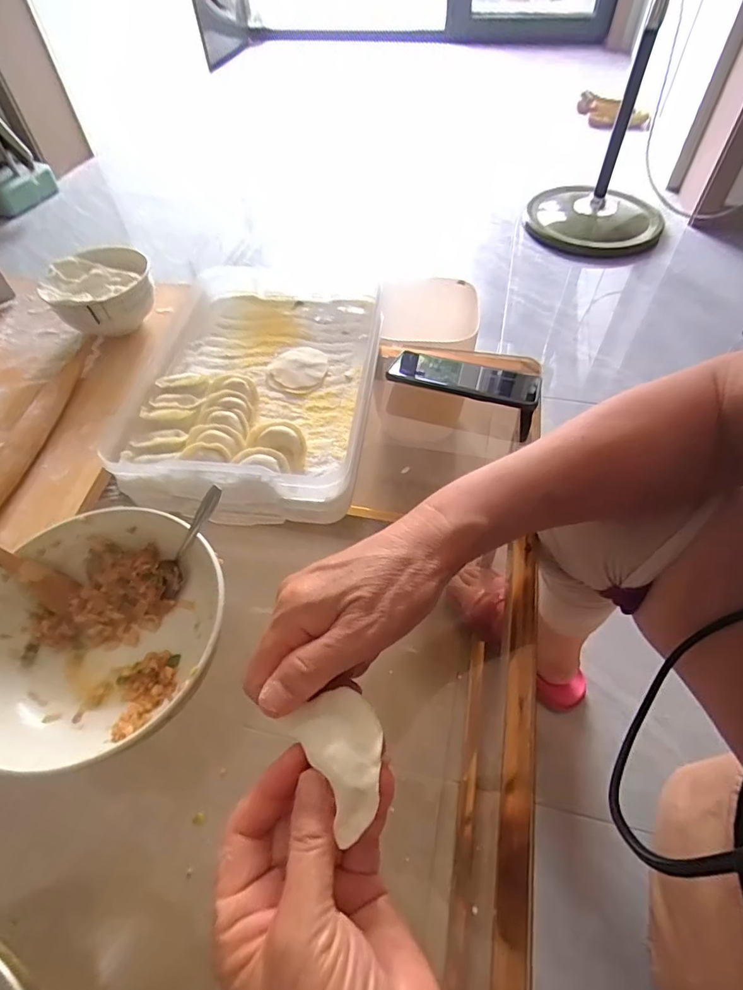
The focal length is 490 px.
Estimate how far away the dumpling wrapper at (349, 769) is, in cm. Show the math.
Opposite edges: (313, 699), (371, 824)
Real size ≈ 6.2 cm
Size in pixels = √((371 - 313)² + (824 - 699)²) = 138 px
Distance from the camera = focal length · real size / size in pixels = 490 · 6.2 / 138 = 22.0 cm
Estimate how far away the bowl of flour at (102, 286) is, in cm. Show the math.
Opposite edges: (37, 291), (154, 291)
Real size ≈ 14.0 cm
Size in pixels = 154 - 37 = 117 px
Distance from the camera = focal length · real size / size in pixels = 490 · 14.0 / 117 = 58.6 cm
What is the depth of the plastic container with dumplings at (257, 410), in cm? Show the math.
Opposite edges: (101, 445), (362, 445)
Real size ≈ 28.0 cm
Size in pixels = 362 - 101 = 261 px
Distance from the camera = focal length · real size / size in pixels = 490 · 28.0 / 261 = 52.6 cm
